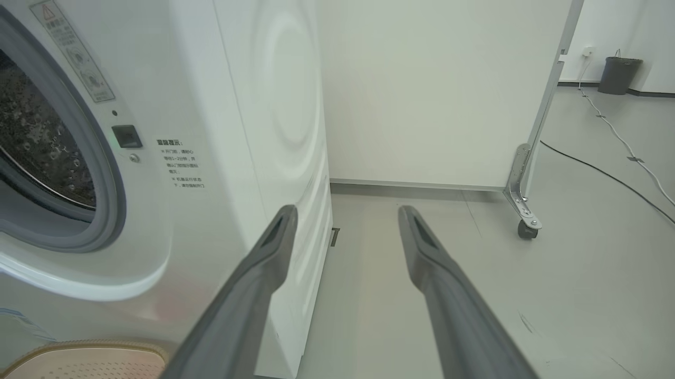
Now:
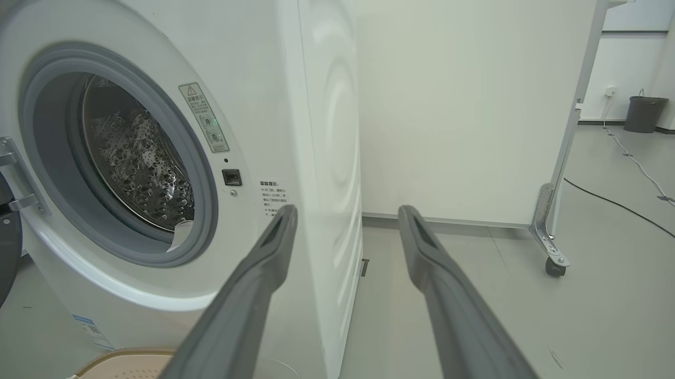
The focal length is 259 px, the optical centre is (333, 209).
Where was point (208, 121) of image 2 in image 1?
[79, 57]
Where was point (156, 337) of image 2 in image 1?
[93, 328]
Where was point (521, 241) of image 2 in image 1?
[494, 204]
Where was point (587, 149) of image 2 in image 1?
[562, 109]
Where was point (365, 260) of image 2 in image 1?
[335, 229]
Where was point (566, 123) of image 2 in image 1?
[548, 77]
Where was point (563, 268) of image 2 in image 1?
[535, 231]
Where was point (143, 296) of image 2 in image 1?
[66, 285]
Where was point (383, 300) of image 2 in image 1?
[352, 271]
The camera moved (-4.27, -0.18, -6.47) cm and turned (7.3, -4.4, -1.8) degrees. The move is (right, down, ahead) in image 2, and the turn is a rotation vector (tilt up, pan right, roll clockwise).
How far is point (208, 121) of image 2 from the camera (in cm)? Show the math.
Match in image 1: (79, 57)
Lens distortion: too large to triangulate
Depth ≈ 29.1 cm
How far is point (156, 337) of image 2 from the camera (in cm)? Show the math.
Match in image 1: (93, 328)
Lens distortion: too large to triangulate
Depth ≈ 50.2 cm
